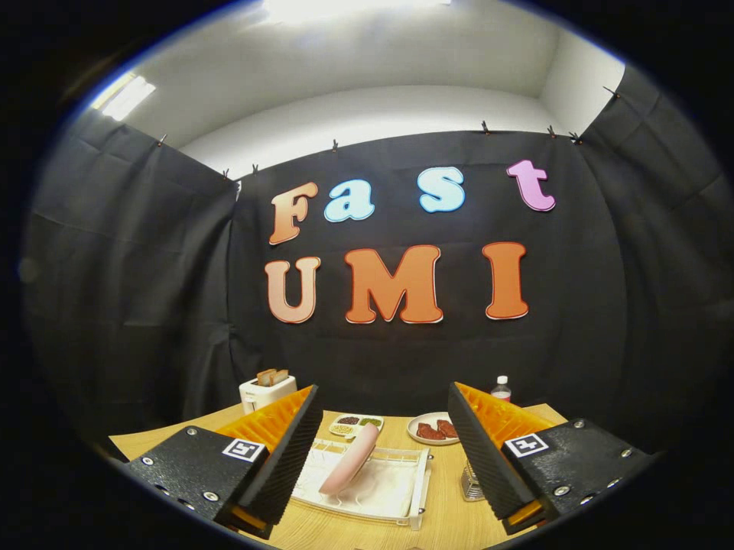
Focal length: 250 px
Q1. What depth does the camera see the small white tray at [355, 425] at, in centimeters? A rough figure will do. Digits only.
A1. 62

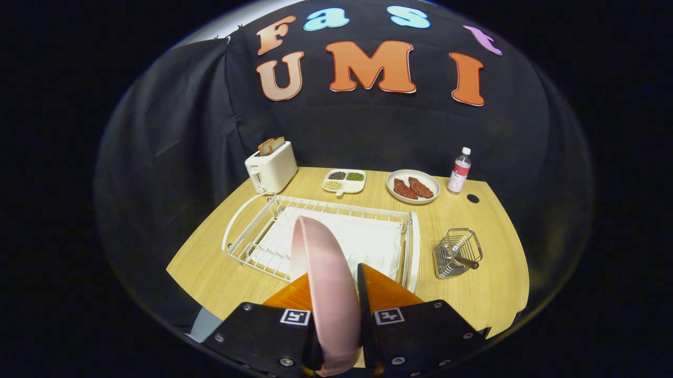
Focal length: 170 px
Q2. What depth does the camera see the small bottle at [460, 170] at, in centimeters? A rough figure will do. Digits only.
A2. 47

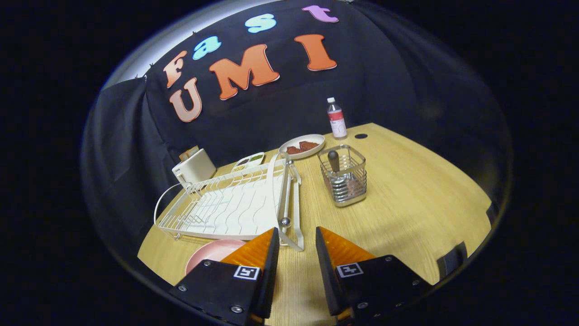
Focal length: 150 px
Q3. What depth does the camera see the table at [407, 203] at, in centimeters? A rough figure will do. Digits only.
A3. 19

